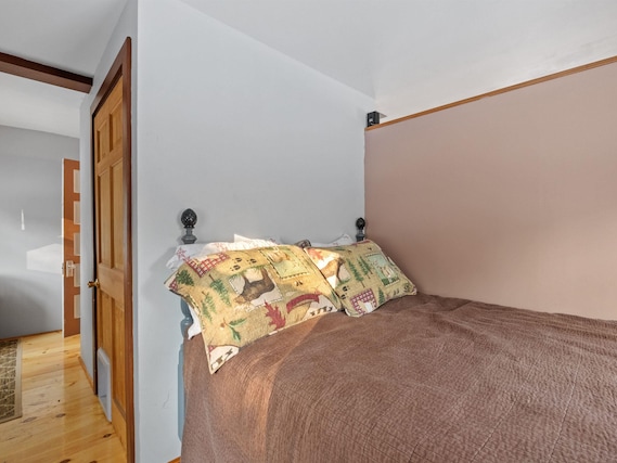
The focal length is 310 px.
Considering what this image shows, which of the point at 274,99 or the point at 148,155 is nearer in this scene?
the point at 148,155

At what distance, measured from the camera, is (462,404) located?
0.72 meters

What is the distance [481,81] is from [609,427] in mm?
2380

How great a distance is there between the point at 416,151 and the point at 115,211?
1934mm

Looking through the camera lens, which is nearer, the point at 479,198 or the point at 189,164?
the point at 189,164

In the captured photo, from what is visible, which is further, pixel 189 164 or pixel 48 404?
pixel 48 404

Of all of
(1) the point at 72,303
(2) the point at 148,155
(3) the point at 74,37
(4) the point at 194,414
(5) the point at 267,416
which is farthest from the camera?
(1) the point at 72,303

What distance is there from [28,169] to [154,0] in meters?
3.23

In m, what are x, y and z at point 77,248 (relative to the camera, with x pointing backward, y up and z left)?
(-3.18, -0.18, 2.38)

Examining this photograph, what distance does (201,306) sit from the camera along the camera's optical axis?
1151 mm

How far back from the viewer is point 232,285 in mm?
1200

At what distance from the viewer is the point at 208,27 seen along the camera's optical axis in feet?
5.21

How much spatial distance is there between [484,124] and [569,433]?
1.65 metres

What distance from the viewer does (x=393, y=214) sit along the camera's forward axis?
7.39 ft

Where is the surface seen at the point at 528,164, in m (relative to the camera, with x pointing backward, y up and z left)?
(-1.65, 0.36, -1.19)

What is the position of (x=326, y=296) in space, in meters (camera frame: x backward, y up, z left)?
(-1.46, -0.31, -0.09)

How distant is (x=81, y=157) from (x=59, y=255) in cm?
183

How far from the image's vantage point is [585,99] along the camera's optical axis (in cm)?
148

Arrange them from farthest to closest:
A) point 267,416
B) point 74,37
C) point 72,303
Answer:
point 72,303
point 74,37
point 267,416

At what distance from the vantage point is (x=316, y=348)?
3.48ft

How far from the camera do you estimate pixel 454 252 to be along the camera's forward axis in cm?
193

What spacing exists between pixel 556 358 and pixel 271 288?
102cm

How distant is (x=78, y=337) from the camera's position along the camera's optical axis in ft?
11.0
